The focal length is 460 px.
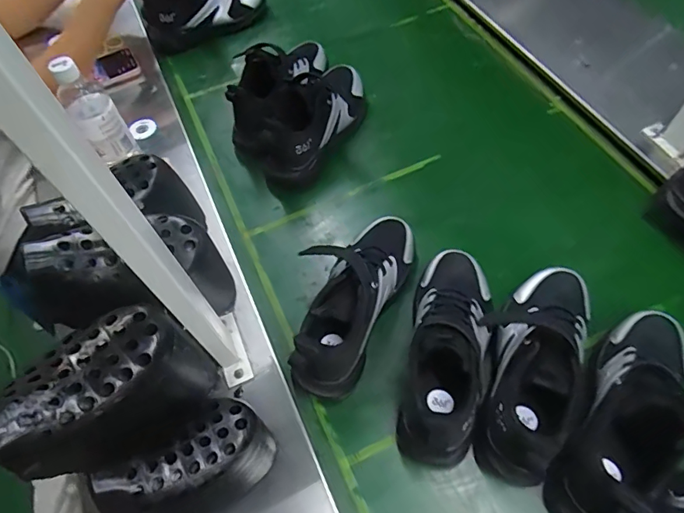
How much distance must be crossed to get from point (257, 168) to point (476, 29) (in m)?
0.48

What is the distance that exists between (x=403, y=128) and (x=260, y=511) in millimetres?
1035

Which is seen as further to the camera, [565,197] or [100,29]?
[100,29]

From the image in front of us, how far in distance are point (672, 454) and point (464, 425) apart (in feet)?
0.56

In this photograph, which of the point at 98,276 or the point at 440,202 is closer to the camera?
the point at 98,276

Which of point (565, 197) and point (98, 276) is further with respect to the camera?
point (565, 197)

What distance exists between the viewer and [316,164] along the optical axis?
0.68 metres

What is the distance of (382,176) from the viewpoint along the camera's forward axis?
69.1 centimetres

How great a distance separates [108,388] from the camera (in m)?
0.35

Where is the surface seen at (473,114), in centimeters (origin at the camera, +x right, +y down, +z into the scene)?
(20.8, -22.4, 73.1)

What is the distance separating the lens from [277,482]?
123.7 centimetres

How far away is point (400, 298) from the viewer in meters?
0.58

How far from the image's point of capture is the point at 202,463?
386 mm

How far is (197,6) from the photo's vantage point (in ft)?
2.73

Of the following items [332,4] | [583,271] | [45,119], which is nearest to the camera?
[45,119]

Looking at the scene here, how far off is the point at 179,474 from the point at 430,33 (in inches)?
31.55

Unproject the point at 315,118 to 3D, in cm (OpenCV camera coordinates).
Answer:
(-3.6, -19.1, 64.2)

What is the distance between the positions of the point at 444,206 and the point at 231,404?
1.306 ft

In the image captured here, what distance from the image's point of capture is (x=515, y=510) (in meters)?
0.46

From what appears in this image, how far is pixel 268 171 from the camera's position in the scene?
70.8cm

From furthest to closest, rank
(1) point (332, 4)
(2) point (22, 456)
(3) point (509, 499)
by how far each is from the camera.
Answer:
1. (1) point (332, 4)
2. (3) point (509, 499)
3. (2) point (22, 456)

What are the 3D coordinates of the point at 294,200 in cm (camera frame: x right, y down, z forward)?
(-7.0, -8.3, 68.2)

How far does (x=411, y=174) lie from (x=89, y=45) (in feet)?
2.07
